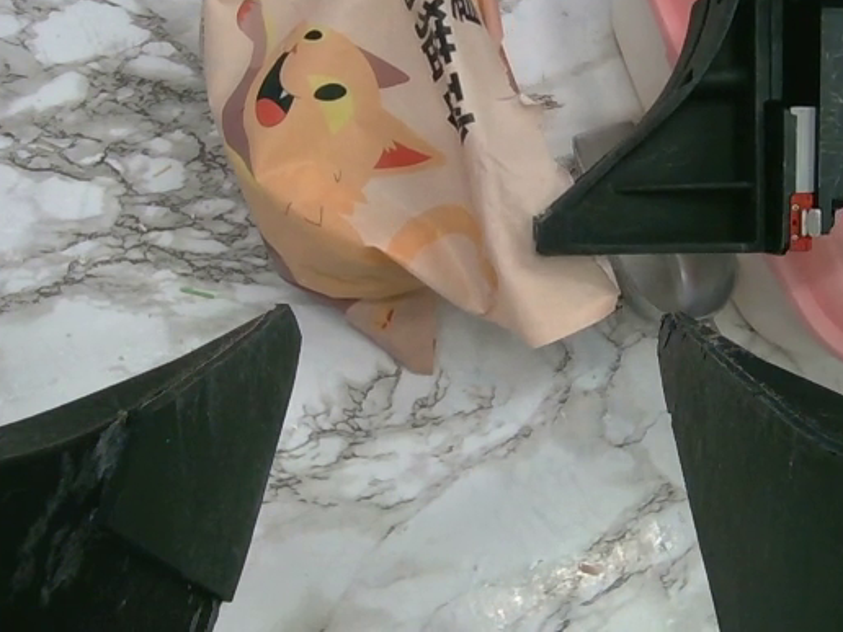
Sweeping right in the camera image, does the gripper travel toward or away from the cartoon cat at (360, 118)?
away from
Seen from the wrist camera, if the arm fetches the cartoon cat at (360, 118) and brings it back to the gripper's starting point, is the trip back a move to the left?
no
